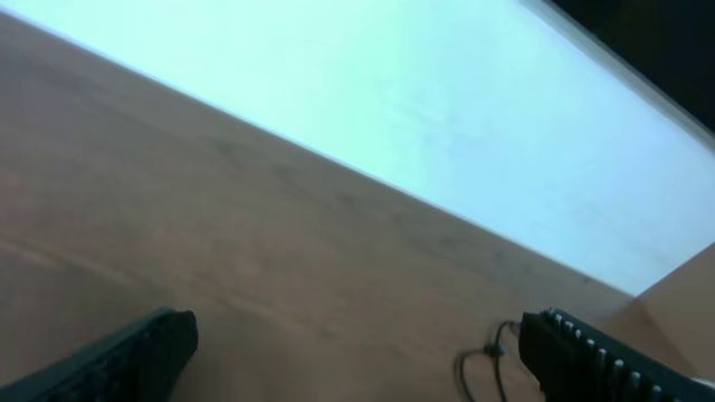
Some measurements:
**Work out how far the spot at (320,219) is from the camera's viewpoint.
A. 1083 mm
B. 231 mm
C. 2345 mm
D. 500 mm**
D. 500 mm

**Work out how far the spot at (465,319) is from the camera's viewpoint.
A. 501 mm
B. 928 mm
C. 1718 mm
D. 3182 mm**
A. 501 mm

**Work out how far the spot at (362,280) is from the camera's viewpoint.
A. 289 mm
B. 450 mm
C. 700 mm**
B. 450 mm

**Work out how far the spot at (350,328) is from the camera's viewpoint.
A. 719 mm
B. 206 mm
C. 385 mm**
C. 385 mm

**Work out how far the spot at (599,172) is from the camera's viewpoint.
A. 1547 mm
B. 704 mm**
B. 704 mm

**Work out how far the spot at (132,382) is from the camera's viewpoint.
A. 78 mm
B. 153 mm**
A. 78 mm

